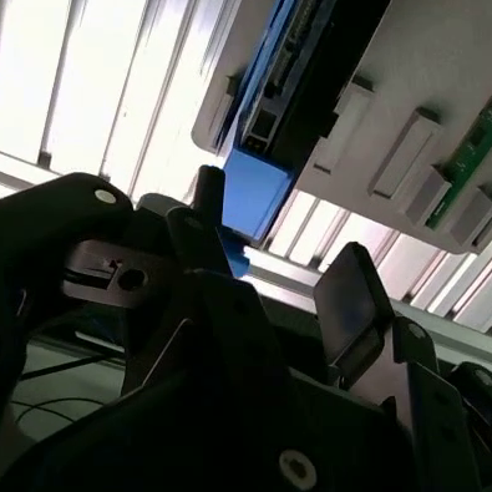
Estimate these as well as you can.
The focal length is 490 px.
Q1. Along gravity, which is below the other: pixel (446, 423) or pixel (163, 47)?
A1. Pixel (163, 47)

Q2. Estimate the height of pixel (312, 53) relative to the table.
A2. ~15.3 centimeters

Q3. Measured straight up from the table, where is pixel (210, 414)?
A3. ~25.5 centimeters

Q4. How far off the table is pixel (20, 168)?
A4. ~0.0 centimeters

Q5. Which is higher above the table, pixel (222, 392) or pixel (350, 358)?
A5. Pixel (222, 392)

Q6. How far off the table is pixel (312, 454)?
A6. ~26.3 centimeters

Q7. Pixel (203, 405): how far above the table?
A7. ~25.3 centimeters

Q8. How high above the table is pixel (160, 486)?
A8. ~26.8 centimeters

